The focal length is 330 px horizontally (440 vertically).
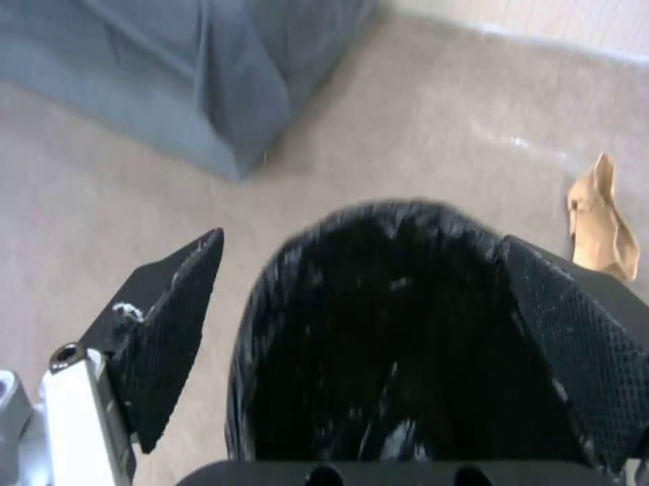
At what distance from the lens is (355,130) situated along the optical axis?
772 mm

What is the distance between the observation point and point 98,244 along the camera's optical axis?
62.6 centimetres

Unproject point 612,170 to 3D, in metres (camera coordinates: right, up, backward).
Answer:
(0.491, 0.100, -0.564)

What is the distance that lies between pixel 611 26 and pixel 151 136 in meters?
1.171

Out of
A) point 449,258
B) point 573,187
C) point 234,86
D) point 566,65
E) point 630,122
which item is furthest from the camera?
point 566,65

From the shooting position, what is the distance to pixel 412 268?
29.7 centimetres

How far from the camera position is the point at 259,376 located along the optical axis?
0.234m

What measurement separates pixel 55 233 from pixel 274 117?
1.546 ft

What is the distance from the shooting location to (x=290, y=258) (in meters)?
0.263

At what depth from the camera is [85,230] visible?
2.123 feet

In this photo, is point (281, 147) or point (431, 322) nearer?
point (431, 322)

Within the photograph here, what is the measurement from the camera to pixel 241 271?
0.579m

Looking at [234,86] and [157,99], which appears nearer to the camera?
[234,86]

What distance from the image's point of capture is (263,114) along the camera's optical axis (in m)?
0.569

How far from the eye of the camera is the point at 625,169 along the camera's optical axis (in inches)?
26.27

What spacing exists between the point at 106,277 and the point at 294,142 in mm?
423

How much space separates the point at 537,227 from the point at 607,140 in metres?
0.295

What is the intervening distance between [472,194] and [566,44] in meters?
0.594

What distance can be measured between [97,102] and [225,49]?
47.5cm

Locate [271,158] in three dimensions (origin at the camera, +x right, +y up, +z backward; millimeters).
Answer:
(-118, 147, -733)

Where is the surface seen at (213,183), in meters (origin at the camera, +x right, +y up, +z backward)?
(-0.233, 0.102, -0.699)

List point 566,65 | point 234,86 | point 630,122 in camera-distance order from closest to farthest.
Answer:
1. point 234,86
2. point 630,122
3. point 566,65

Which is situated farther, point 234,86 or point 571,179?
point 571,179
